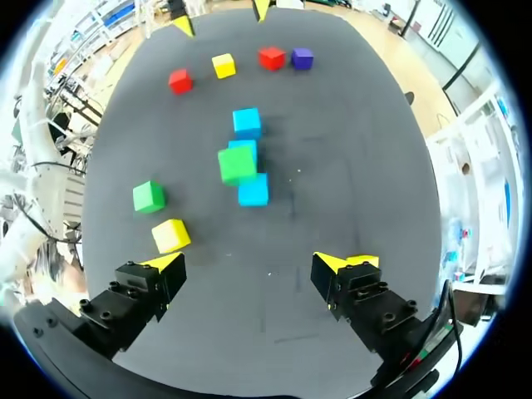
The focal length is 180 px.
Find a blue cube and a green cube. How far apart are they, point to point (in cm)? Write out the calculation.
Blue cube: at (253, 191), depth ≈ 17.7 cm
Green cube: at (237, 164), depth ≈ 15.3 cm
Difference across the image ≈ 2.8 cm
Depth difference = 17.7 - 15.3 = 2.4 cm
Total distance = sqrt(difference across the image^2 + depth difference^2) = sqrt(2.8^2 + 2.4^2) = 3.7 cm
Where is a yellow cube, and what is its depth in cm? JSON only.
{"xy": [224, 62], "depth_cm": 22.0}
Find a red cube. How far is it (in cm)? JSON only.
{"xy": [270, 56], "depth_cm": 22.0}
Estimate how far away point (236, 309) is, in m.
0.180
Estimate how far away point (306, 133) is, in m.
0.220
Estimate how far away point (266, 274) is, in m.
0.188
